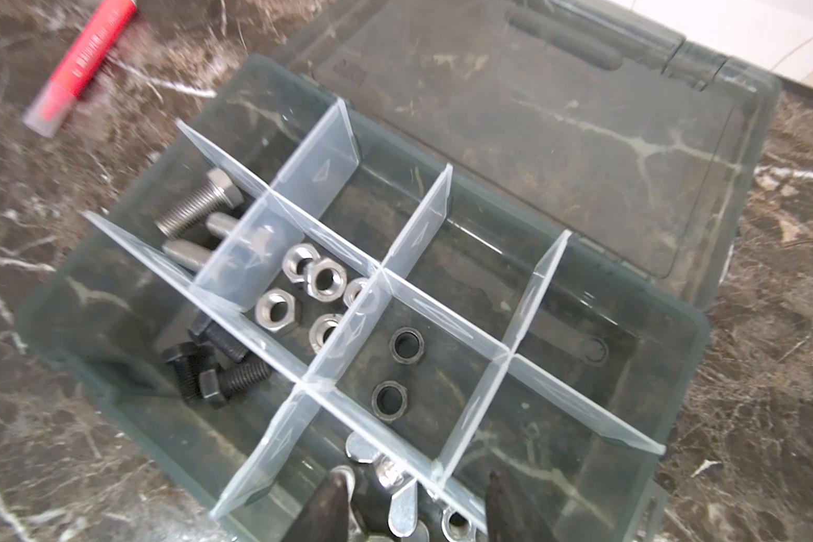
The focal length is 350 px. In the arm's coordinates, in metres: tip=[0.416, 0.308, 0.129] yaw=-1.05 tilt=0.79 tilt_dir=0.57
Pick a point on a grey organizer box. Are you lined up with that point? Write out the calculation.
Grey organizer box: at (676, 369)
Where the gripper would land if lowered vertically: (421, 458)
Offset right in the image: about 0.123 m
Offset up in the image: about 0.036 m
Image right, in the arm's axes = (cos(yaw), sin(yaw)) = (cos(-1.05), sin(-1.05)) = (0.498, -0.867)
Image up, in the arm's axes = (-sin(yaw), cos(yaw)) = (0.867, 0.498)
Move = offset right * image right + offset up * image up = 0.123 * (0.498, -0.867) + 0.036 * (0.867, 0.498) = (0.092, -0.089) m
New position = tip + move = (0.416, 0.308) + (0.092, -0.089) = (0.508, 0.219) m
Length of the move = sqrt(0.092^2 + (-0.089)^2) = 0.128 m
Lined up (within 0.02 m)? 0.128 >= 0.02, so no
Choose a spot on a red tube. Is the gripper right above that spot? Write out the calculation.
Red tube: at (80, 61)
Where the gripper would land if lowered vertically: (421, 458)
Offset right in the image: about -0.266 m
Offset up in the image: about 0.264 m
Image right, in the arm's axes = (cos(yaw), sin(yaw)) = (cos(-1.05), sin(-1.05)) = (0.498, -0.867)
Image up, in the arm's axes = (-sin(yaw), cos(yaw)) = (0.867, 0.498)
Move = offset right * image right + offset up * image up = -0.266 * (0.498, -0.867) + 0.264 * (0.867, 0.498) = (0.096, 0.362) m
New position = tip + move = (0.416, 0.308) + (0.096, 0.362) = (0.512, 0.670) m
Length of the move = sqrt(0.096^2 + 0.362^2) = 0.375 m
Lined up (within 0.02 m)? 0.375 >= 0.02, so no
